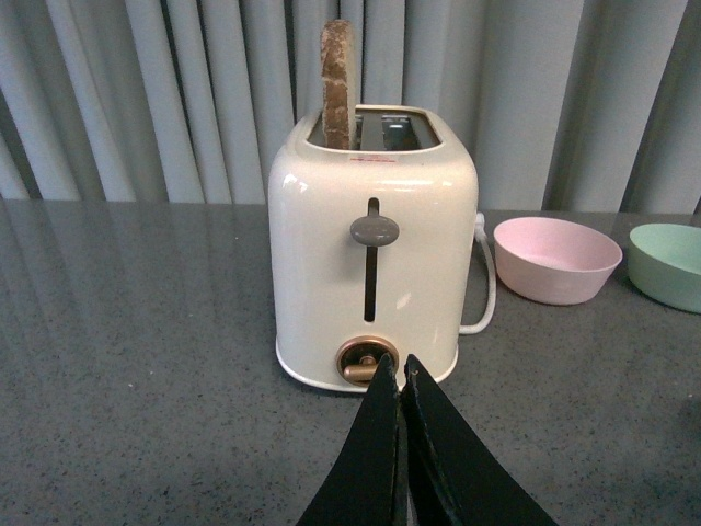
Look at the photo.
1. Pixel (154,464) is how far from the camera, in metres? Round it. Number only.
0.25
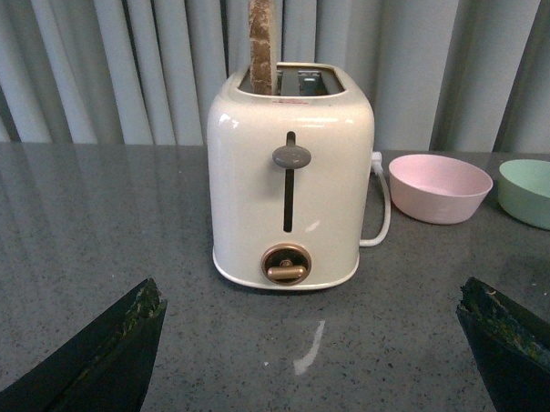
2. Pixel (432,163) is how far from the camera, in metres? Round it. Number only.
0.48
